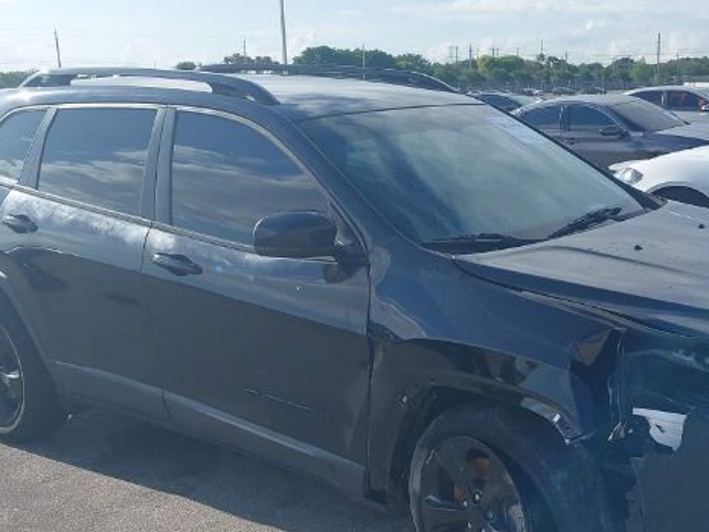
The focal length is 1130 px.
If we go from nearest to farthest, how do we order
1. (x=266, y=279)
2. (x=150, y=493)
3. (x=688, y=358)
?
1. (x=688, y=358)
2. (x=266, y=279)
3. (x=150, y=493)

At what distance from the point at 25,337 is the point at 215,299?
151 cm

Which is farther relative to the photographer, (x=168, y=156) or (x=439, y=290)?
(x=168, y=156)

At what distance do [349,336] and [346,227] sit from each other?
1.31ft

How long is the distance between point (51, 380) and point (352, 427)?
2.09 meters

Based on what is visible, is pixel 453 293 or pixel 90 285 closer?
pixel 453 293

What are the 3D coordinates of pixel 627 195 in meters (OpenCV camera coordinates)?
(1.25, -0.32, 5.14)

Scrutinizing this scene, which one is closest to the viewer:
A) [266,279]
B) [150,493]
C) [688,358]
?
[688,358]

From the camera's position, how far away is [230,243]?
4538mm

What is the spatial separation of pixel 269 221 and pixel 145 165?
3.73 ft

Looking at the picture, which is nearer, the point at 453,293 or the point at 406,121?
the point at 453,293

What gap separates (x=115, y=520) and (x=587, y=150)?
11.3m

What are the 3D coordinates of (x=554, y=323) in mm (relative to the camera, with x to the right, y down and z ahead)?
(637, 185, 3565)

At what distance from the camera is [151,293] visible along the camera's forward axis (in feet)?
15.8

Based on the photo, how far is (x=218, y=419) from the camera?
4.67 meters

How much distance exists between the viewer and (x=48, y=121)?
5.63m

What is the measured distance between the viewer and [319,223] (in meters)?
4.05

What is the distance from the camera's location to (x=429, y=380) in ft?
12.6

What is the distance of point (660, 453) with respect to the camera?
3.34m

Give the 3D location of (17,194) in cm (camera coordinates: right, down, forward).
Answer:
(-164, -35, 560)

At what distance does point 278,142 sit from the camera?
14.8ft

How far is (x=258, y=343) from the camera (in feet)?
14.5

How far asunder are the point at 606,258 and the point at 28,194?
293 cm
